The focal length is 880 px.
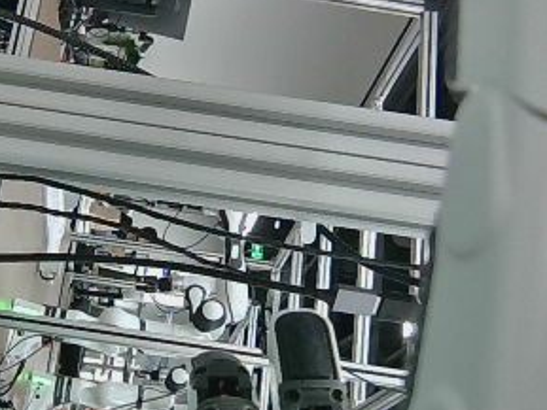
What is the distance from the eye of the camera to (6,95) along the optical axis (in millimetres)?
456

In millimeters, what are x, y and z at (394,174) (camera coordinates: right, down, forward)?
(63, -16, 482)

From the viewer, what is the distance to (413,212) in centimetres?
48.6

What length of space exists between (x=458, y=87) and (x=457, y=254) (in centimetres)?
2.6

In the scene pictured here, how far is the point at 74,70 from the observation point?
1.551ft

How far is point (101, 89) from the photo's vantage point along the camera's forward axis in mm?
471

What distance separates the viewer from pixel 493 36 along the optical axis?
11.4cm

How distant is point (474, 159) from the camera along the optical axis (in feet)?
0.335

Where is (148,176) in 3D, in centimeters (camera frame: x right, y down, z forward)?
(-6.5, -1.5, 45.7)

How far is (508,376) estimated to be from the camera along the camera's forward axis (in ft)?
0.292

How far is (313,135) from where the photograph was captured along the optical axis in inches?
19.00

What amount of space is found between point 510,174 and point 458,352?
20 millimetres

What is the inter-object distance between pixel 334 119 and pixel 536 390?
0.403m

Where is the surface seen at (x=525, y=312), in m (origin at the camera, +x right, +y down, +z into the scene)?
(0.025, 0.011, 0.091)

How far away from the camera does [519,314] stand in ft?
0.298
